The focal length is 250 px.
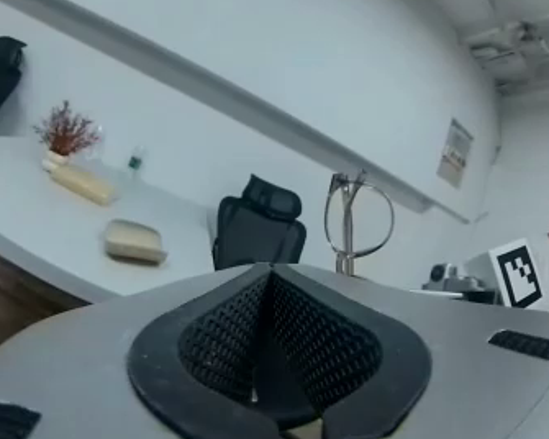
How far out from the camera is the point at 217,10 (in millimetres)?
990

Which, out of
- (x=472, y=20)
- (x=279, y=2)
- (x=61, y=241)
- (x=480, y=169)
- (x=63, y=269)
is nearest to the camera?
(x=63, y=269)

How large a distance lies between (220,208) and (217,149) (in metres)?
0.474

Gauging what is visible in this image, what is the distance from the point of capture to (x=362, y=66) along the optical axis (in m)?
1.367

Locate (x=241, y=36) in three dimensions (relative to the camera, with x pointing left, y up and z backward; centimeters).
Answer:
(17.7, 97.4, -108.2)

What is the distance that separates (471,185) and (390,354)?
2833mm

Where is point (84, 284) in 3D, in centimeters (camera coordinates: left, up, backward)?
(37.7, -15.3, -44.4)

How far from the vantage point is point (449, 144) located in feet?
6.087

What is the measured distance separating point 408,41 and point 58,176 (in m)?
2.290

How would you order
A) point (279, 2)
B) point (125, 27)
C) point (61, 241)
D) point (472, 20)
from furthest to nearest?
point (472, 20) > point (279, 2) > point (125, 27) > point (61, 241)

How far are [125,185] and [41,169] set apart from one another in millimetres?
410

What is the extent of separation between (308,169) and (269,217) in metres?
0.527

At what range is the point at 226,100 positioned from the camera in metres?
1.312

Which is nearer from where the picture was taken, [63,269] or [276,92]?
[63,269]

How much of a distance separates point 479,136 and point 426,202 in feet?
3.094

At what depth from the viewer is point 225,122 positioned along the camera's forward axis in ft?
4.429

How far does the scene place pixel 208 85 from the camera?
4.099 feet

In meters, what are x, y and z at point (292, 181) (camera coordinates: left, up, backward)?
(-0.119, 0.248, -1.611)

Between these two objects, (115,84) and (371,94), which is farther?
(371,94)

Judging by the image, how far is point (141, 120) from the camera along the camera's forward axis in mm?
1192

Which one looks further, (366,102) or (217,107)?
(366,102)

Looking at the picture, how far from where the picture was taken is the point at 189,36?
39.30 inches

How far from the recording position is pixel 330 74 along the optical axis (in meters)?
1.312
